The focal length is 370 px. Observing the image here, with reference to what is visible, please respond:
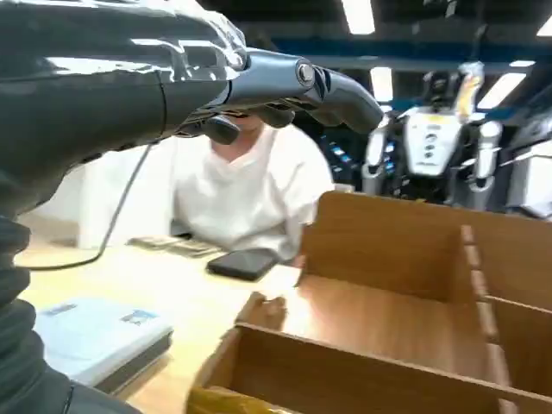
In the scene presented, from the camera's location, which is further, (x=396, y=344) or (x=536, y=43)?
(x=536, y=43)

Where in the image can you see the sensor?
(97,337)

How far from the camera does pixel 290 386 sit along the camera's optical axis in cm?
14.2

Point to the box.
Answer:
(429, 302)

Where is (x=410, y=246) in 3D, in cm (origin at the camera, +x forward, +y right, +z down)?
(24.1, 8.9, 2.6)

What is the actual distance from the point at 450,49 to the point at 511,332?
174.39 inches

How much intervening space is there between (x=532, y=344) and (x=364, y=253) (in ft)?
0.361

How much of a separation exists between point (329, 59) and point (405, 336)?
175.85 inches

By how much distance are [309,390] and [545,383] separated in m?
0.105

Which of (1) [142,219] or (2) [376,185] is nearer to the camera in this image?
(1) [142,219]

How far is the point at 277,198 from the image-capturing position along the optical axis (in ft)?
3.152

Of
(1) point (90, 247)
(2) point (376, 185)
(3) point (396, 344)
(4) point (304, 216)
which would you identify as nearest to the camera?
(3) point (396, 344)

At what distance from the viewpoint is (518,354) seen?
0.523 feet

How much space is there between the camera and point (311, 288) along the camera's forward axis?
9.68 inches

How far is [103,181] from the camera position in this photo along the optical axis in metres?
0.571

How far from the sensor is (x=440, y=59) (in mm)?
3883

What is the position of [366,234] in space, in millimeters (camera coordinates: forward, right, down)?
(248, 61, 18)

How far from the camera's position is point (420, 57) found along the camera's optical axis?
3954 millimetres

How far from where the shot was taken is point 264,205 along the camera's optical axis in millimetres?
965
